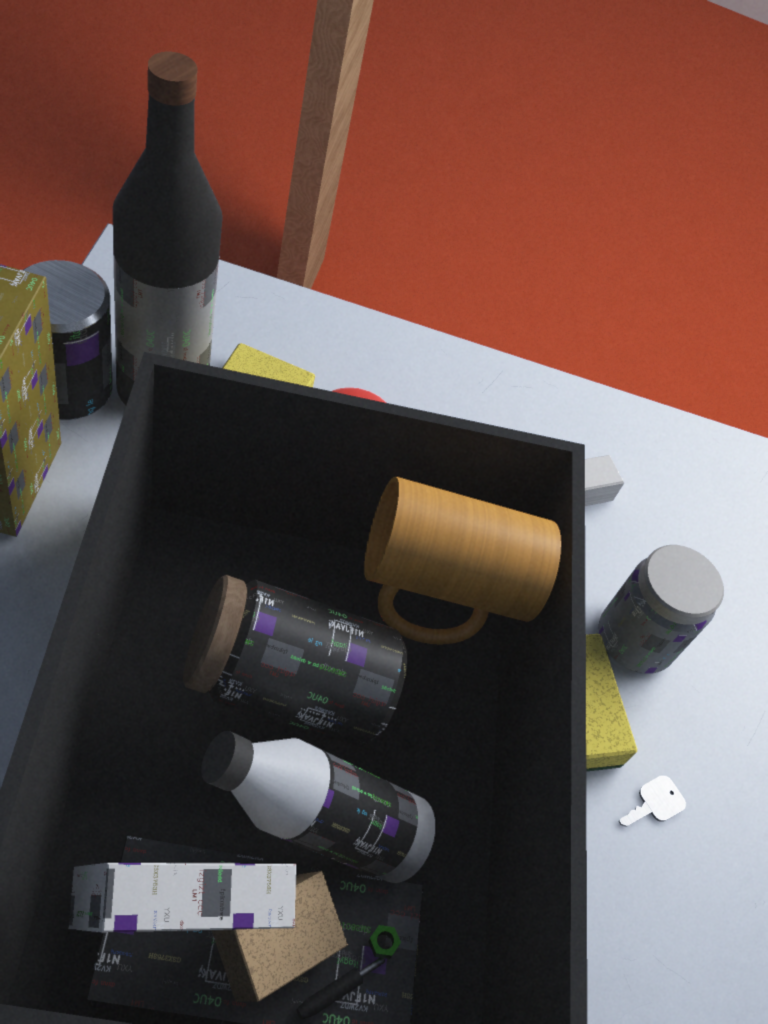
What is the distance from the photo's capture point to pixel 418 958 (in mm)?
676

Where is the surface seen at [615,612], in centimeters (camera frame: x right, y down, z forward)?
(17.6, 7.6, 80.7)

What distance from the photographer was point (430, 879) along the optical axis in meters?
0.705

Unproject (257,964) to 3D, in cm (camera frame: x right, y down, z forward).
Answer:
(-6.8, 24.4, 57.3)

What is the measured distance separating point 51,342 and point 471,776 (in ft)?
1.397

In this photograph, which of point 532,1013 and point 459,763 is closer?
point 532,1013

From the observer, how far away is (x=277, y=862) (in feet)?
2.132

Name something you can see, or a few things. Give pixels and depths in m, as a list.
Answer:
- bottle [324,804]: 0.597 m
- mug [459,557]: 0.643 m

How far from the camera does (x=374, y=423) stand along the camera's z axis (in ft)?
2.346

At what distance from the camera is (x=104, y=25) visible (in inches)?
107.43

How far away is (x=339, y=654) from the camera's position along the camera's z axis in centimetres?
64.1

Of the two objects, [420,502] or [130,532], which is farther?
[130,532]

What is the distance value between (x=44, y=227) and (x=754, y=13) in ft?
7.888

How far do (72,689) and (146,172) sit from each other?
0.339 metres

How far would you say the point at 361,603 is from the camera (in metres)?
0.814

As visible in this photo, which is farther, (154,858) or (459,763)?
(459,763)

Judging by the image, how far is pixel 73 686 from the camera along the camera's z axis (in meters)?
0.626

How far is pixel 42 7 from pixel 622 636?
2.589 metres
